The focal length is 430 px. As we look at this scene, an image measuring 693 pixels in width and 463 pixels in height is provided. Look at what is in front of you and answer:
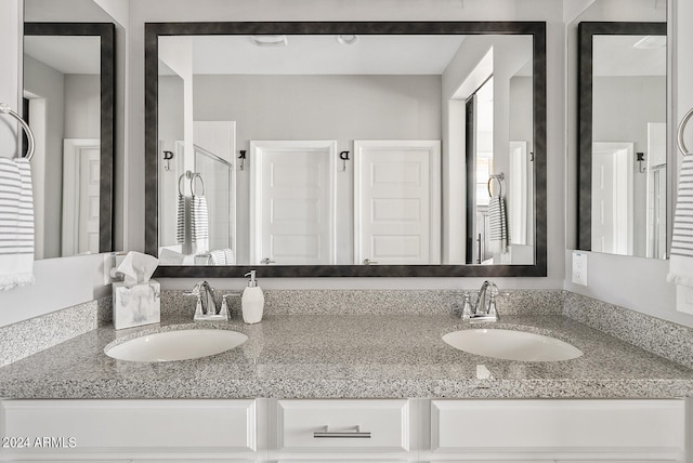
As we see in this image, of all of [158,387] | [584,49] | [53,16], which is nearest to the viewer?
[158,387]

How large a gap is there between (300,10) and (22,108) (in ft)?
3.51

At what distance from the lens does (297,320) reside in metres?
1.65

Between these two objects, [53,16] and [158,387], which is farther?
[53,16]

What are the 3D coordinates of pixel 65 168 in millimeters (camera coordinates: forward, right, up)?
(1423, -923, 208)

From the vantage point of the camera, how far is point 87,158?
61.2 inches

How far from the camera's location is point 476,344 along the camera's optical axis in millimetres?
1528

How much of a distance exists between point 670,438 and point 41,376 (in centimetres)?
155

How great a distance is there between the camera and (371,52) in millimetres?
1768

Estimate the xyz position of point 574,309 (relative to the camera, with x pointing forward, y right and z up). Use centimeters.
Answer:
(166, 87, -30)

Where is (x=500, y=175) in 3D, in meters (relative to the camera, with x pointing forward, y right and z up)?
(1.77, 0.63, 0.23)

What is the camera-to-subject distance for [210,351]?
59.6 inches

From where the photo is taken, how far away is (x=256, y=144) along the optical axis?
1.76 metres

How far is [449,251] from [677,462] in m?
0.94

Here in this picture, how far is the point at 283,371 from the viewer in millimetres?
1091

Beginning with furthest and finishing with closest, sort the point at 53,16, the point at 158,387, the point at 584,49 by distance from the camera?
the point at 584,49, the point at 53,16, the point at 158,387

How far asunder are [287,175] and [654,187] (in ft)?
4.07

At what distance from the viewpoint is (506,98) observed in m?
1.77

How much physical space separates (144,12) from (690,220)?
2.01 m

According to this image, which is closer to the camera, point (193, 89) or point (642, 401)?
point (642, 401)

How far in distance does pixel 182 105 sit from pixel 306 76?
524 millimetres

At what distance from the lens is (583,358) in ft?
3.92
